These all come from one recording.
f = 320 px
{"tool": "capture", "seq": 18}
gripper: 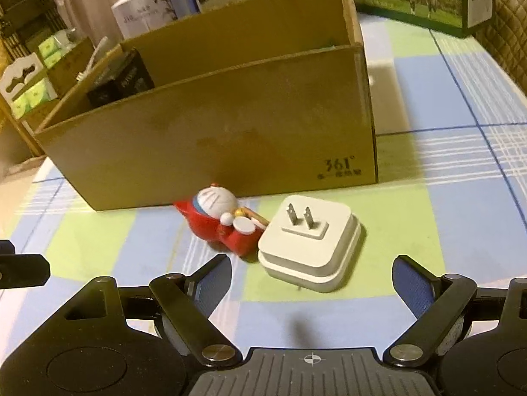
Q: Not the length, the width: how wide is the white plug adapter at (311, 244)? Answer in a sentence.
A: The real width of the white plug adapter at (311, 244) is roughly 7 centimetres.
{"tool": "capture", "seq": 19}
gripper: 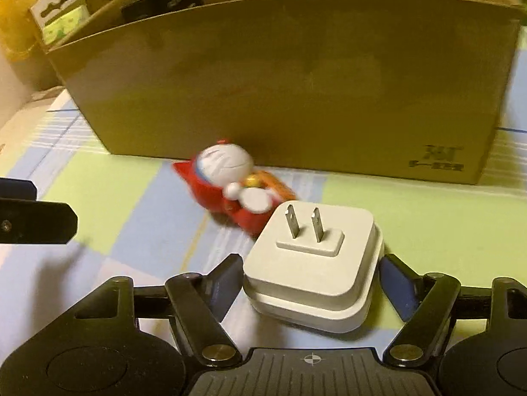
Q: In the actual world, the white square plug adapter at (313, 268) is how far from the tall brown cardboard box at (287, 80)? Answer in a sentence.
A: The distance of the white square plug adapter at (313, 268) from the tall brown cardboard box at (287, 80) is about 10 centimetres.
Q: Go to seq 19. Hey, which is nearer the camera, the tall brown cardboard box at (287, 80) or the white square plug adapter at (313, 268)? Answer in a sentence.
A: Between the tall brown cardboard box at (287, 80) and the white square plug adapter at (313, 268), the one closer to the camera is the white square plug adapter.
